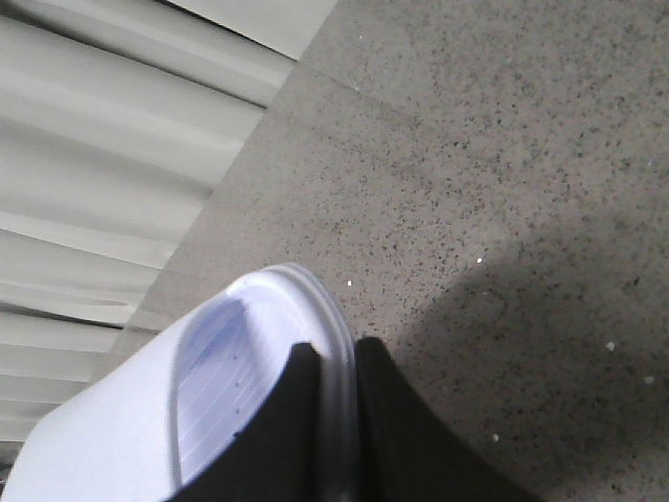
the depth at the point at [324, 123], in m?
Somewhere near 0.46 m.
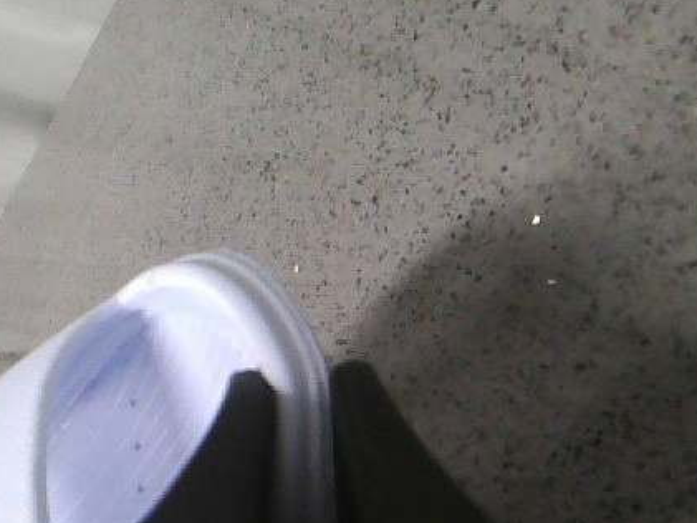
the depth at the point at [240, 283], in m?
Somewhere near 0.13 m.
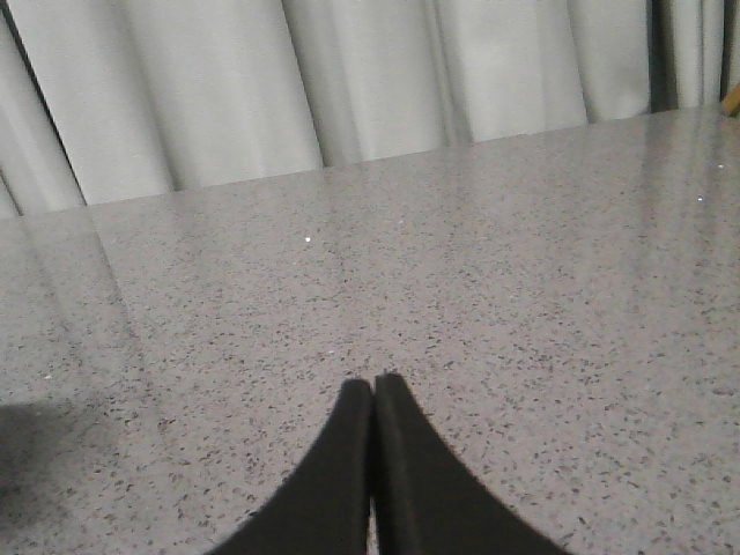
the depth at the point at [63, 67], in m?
Somewhere near 0.57 m.
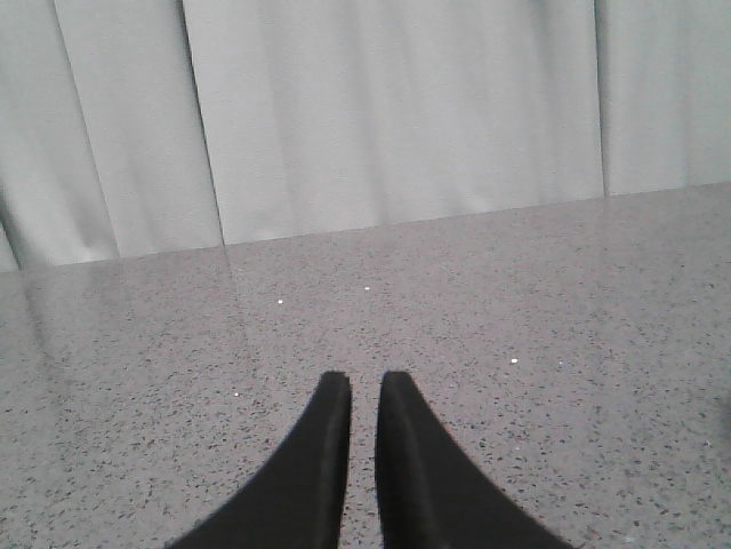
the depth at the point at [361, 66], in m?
Somewhere near 0.59 m.
